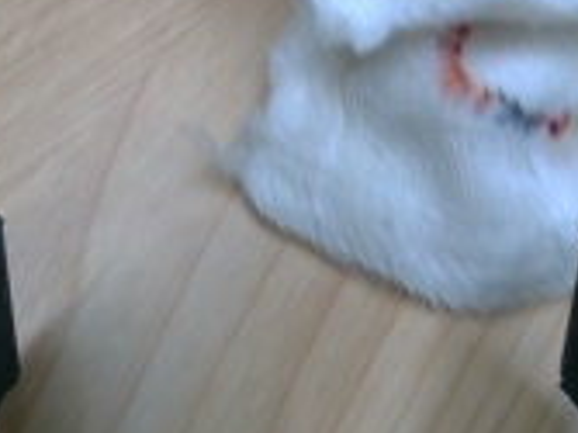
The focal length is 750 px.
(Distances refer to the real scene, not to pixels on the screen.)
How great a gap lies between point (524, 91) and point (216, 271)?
5.4 centimetres

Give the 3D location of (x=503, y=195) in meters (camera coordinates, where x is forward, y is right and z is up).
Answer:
(0.116, 0.032, 0.003)

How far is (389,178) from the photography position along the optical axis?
0.119m

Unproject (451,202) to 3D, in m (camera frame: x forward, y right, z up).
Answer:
(0.117, 0.025, 0.002)

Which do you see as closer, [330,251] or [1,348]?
[1,348]

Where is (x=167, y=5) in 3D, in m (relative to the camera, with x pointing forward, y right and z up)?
(0.135, -0.022, 0.037)

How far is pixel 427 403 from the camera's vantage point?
0.105m

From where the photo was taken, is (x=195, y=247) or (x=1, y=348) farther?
(x=195, y=247)

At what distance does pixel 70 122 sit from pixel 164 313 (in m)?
0.037

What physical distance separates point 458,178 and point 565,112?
21mm

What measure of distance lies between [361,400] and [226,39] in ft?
0.218

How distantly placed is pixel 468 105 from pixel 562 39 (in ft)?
0.055

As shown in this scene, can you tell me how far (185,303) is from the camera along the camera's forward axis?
0.354 feet

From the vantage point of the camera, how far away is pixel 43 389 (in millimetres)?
99

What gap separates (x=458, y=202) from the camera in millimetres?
117

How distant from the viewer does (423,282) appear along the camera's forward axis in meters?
0.113

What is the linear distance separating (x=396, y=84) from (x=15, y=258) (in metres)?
0.064

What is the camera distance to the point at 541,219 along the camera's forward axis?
11.6 cm

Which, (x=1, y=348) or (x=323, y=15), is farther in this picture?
(x=323, y=15)

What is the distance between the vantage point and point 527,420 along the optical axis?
0.345 feet

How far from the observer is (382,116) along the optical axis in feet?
0.397
